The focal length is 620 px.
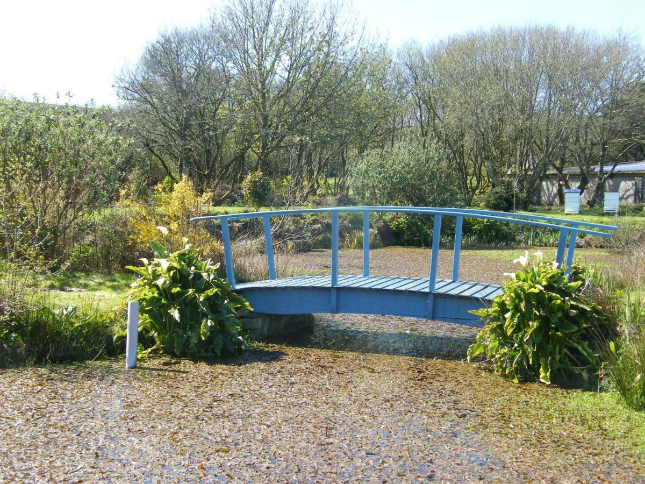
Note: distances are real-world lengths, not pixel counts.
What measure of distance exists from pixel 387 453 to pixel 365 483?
46cm

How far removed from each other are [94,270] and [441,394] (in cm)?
658

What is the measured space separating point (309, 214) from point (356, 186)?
143 inches

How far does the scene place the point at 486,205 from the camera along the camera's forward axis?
2252cm

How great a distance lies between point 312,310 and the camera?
23.6 feet

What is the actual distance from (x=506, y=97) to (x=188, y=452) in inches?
879

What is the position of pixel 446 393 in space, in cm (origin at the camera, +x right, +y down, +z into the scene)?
(107, 130, 538)

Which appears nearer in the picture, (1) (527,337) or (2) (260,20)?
(1) (527,337)

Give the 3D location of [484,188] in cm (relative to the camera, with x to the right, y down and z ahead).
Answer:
(697, -230, 2686)

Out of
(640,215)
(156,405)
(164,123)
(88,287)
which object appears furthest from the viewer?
(640,215)

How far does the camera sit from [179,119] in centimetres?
1784

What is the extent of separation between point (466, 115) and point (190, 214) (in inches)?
666

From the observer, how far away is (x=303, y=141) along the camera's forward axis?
19156 mm

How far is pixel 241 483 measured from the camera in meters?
3.62

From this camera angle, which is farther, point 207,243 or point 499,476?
point 207,243

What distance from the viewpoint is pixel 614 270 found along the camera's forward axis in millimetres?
7309

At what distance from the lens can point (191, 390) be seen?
17.6ft

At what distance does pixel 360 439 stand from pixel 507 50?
2315 centimetres

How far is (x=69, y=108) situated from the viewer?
1012 cm

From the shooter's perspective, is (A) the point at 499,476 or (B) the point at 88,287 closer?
(A) the point at 499,476

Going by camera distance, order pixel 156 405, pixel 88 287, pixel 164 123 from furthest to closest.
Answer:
pixel 164 123 → pixel 88 287 → pixel 156 405

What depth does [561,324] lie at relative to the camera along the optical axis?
5391mm

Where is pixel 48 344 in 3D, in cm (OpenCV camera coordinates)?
(-269, 101, 613)
